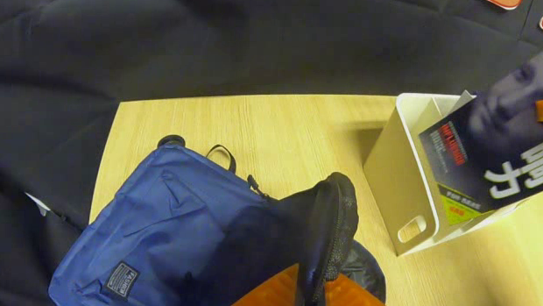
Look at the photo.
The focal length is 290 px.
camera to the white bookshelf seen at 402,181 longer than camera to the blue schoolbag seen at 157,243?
yep
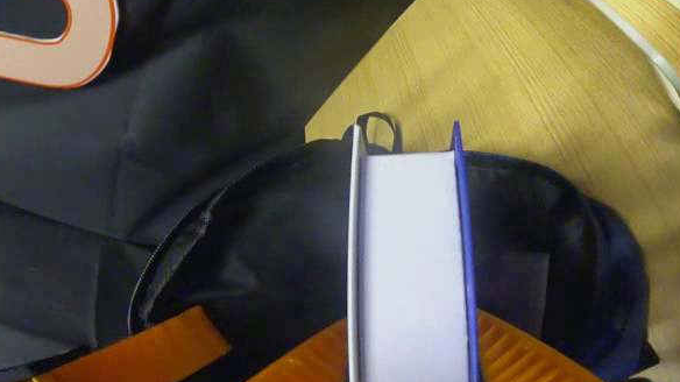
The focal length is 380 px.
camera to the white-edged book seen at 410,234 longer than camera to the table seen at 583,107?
nope
